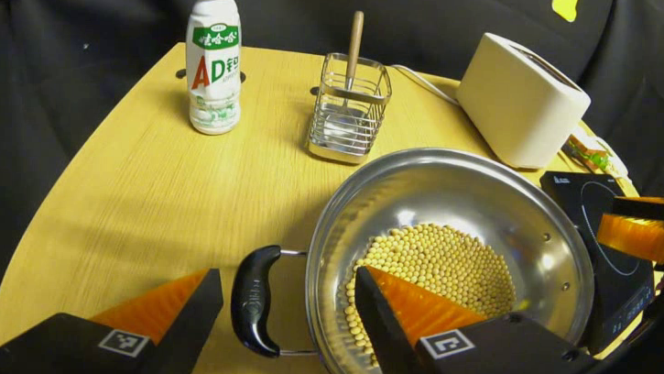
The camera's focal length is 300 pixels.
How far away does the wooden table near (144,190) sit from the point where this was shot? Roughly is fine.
24 cm.
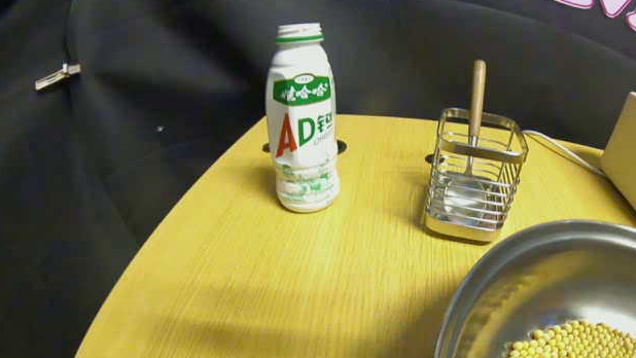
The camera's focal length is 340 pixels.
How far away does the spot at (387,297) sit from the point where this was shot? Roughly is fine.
22 cm.
